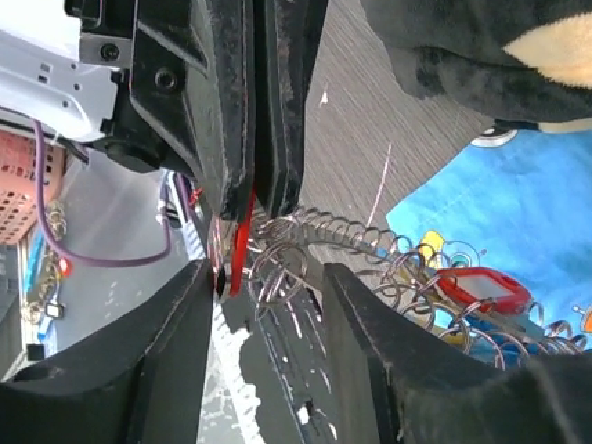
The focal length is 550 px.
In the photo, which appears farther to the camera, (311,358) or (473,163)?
(311,358)

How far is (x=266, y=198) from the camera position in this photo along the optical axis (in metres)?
0.118

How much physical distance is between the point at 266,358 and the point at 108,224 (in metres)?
0.388

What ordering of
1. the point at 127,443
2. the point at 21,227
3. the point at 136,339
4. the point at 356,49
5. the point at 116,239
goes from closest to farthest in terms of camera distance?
the point at 127,443, the point at 136,339, the point at 356,49, the point at 116,239, the point at 21,227

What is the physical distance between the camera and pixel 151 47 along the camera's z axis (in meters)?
0.162

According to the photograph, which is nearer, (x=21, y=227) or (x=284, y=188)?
(x=284, y=188)

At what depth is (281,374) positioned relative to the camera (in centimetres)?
46.5

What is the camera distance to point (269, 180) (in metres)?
0.116

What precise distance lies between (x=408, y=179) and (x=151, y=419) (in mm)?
361

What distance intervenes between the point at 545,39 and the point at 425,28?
73 millimetres

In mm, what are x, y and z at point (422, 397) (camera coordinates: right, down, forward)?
(12, 17, 53)

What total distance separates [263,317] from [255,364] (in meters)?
0.042

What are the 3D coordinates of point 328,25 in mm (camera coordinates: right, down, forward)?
(31, -189, 518)

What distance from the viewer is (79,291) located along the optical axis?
2.561 ft

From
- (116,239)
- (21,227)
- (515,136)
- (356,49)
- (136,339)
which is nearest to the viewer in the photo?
(136,339)

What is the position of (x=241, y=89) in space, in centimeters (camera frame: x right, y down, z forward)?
(-1.2, -2.9, 11.6)

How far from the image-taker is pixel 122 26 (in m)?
0.174

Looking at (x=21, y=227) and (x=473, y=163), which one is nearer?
(x=473, y=163)

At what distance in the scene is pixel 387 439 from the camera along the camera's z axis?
0.068m

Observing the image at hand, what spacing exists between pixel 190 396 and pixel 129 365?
38mm

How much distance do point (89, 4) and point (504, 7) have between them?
0.187m

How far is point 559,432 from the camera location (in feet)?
0.114

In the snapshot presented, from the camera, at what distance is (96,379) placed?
6.8cm
